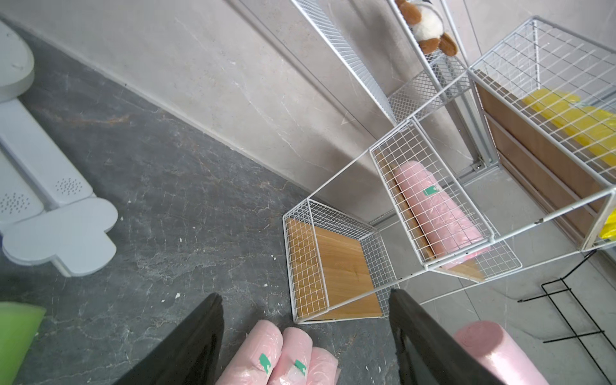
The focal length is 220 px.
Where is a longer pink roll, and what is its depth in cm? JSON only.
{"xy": [448, 227], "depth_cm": 25.5}
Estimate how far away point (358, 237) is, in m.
0.662
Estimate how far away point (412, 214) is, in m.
0.295
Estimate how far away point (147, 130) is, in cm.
35.6
